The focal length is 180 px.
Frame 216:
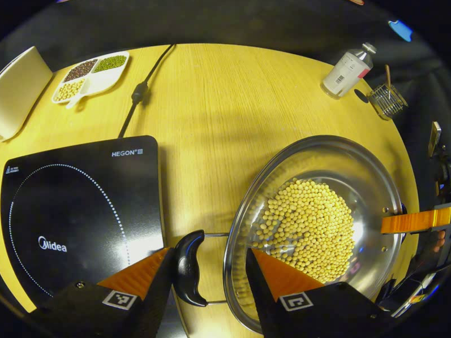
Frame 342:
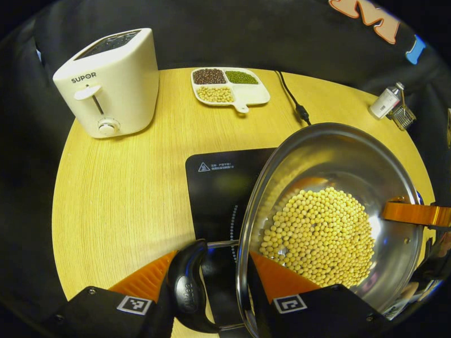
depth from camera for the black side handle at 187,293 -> 9.0 centimeters
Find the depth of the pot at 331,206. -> 20.2 centimeters
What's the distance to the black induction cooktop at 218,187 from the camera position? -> 19.5 centimeters
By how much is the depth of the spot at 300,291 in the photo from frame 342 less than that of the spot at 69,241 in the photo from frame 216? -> 4.0 centimeters
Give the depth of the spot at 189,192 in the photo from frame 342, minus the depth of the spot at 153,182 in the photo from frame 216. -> 4.0 centimeters
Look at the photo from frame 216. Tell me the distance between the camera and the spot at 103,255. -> 11.7 centimeters
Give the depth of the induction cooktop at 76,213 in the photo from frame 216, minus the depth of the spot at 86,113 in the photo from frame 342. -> -5.7 centimeters
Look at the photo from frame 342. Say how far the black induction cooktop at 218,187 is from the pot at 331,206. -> 15.1 centimeters
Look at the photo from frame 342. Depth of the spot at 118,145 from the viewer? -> 24.2 centimeters
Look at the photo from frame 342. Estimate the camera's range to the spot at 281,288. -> 8.0 centimeters
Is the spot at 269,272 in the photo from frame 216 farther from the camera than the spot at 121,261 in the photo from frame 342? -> No
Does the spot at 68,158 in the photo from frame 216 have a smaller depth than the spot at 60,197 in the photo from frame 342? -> Yes
